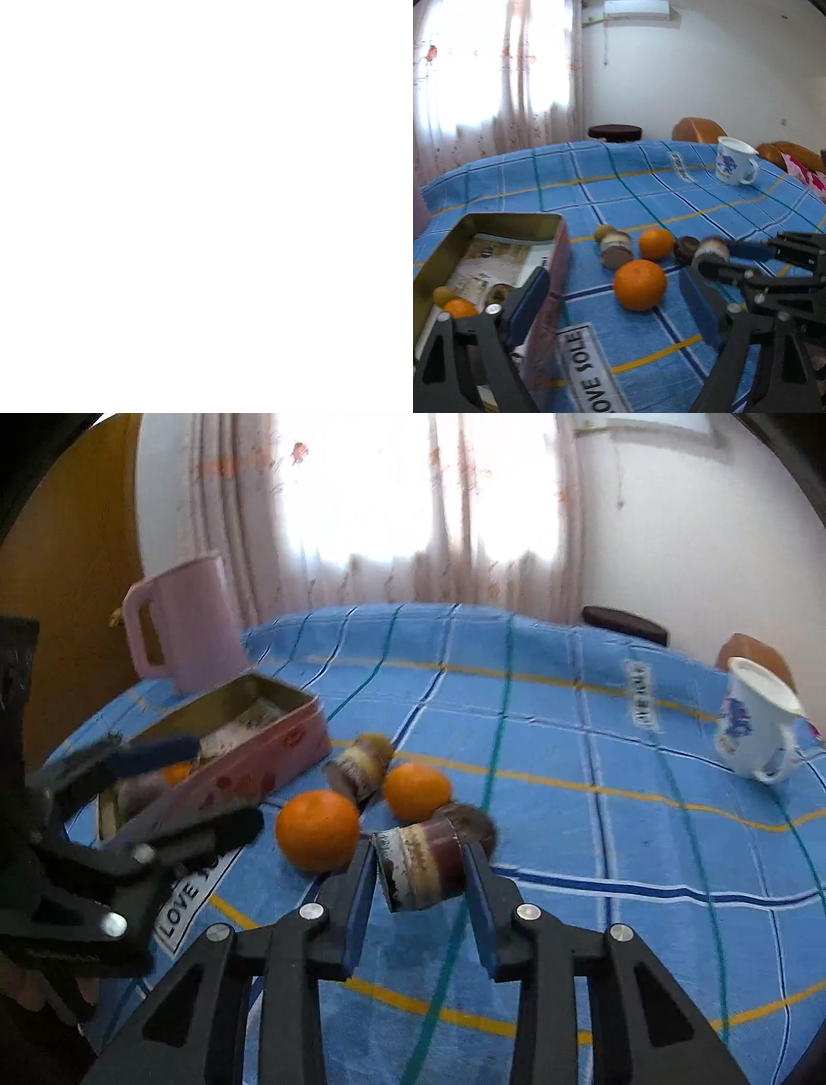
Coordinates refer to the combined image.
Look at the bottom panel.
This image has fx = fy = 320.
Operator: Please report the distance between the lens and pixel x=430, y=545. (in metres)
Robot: About 1.14m from the camera.
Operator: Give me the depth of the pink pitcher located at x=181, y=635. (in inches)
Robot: Depth: 14in.
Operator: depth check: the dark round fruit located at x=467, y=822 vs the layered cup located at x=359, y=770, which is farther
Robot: The layered cup.
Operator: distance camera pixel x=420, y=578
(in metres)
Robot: I'd estimate 1.23m.
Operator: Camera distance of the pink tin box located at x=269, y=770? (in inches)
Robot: 8in, roughly.
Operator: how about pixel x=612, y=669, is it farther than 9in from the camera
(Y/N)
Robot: Y.
